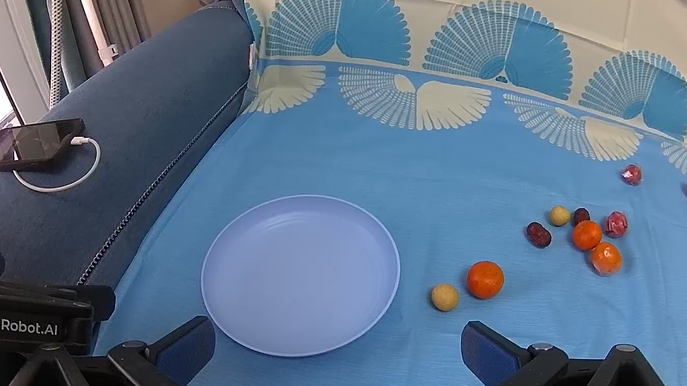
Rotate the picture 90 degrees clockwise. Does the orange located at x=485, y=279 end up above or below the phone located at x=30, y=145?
below
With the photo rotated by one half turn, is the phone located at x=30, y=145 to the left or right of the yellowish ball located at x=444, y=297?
right
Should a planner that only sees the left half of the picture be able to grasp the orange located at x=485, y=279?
no
